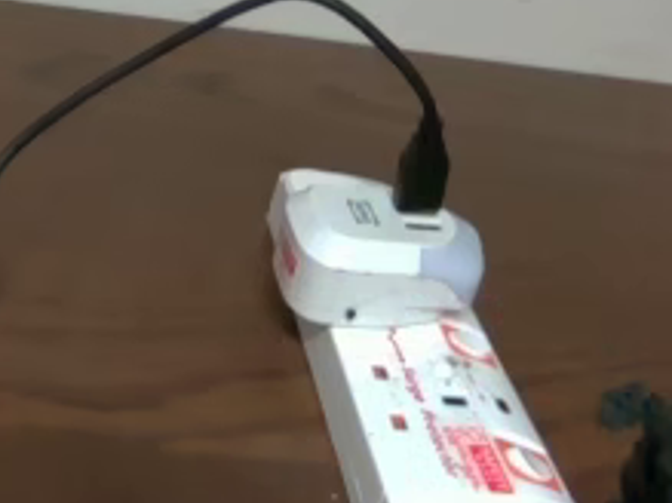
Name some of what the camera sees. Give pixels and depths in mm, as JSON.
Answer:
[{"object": "socket", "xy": [449, 467], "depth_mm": 306}, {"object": "adapter", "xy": [375, 234], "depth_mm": 342}]

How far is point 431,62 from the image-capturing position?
2.054 ft

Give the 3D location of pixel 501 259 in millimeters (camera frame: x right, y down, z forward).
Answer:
(68, 2, 464)

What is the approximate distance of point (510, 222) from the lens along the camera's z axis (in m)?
0.494

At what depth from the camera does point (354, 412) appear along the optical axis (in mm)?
320

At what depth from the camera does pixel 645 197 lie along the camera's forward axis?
541 millimetres

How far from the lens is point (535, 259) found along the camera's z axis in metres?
0.471

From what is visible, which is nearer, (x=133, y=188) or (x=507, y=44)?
(x=133, y=188)

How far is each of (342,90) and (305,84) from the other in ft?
0.068

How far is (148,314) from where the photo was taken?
1.200ft

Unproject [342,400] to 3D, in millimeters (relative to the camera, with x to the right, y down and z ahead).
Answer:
(0, 47, 334)

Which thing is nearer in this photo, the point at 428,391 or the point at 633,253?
the point at 428,391

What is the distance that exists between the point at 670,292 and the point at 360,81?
0.192m

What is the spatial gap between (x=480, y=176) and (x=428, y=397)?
0.216 metres

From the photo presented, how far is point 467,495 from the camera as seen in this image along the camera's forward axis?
0.987ft

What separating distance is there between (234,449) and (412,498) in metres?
0.061

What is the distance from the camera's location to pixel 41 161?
42.9cm
